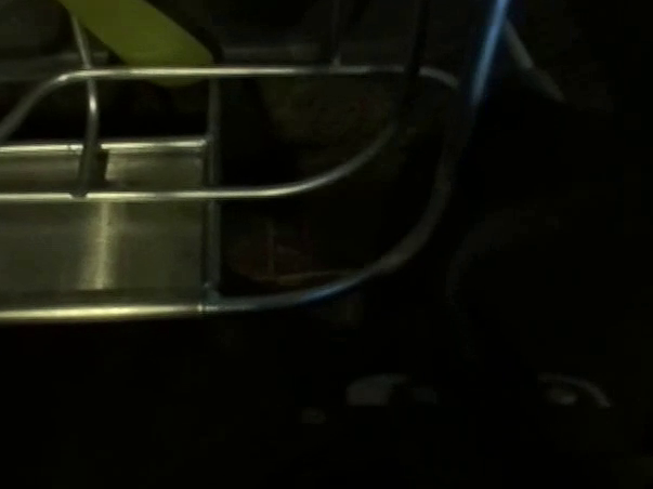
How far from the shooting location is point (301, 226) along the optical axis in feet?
1.088

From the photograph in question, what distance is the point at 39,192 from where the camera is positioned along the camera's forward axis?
0.225 meters

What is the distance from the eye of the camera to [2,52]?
9.25 inches

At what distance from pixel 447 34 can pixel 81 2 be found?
0.344 feet

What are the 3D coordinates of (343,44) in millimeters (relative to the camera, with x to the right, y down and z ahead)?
(5, -61, 245)

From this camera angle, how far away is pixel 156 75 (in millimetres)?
227

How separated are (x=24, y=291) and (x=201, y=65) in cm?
8.2

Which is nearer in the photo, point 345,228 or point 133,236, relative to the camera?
point 133,236

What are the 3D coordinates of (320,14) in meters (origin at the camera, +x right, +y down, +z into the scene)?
(-0.002, -0.067, 0.237)

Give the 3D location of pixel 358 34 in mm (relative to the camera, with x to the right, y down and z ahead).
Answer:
(10, -63, 244)

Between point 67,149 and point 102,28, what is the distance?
0.042m

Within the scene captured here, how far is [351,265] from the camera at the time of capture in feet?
1.057

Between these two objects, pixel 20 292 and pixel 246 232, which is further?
pixel 246 232

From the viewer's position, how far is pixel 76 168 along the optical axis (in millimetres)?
230

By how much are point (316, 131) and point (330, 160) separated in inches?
0.90

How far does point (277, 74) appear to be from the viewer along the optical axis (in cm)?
23.7

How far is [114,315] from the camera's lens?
0.661 feet

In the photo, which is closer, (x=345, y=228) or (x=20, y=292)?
(x=20, y=292)

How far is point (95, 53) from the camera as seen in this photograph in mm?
223
